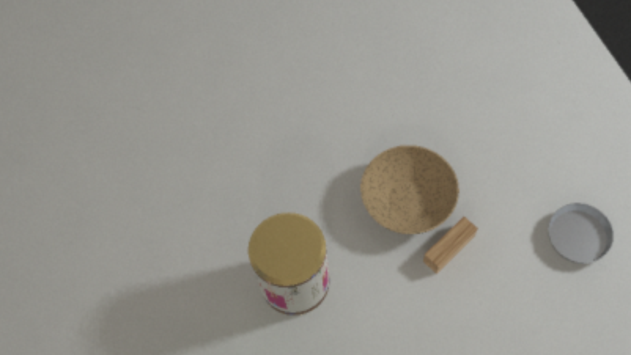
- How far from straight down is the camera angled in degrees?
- About 27 deg
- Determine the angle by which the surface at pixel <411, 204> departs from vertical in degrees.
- About 90 deg
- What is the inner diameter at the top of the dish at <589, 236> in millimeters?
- About 68 mm
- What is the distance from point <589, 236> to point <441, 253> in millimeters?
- About 169 mm
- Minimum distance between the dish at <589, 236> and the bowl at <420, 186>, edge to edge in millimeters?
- About 104 mm
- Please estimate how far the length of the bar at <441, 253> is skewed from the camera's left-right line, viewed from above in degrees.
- About 44 deg
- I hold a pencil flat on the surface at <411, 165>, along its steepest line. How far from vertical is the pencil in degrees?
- About 50 deg
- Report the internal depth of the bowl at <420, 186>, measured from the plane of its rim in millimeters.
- About 30 mm
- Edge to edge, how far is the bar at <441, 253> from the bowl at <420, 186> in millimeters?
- About 11 mm
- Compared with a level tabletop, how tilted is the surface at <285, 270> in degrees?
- About 1 deg
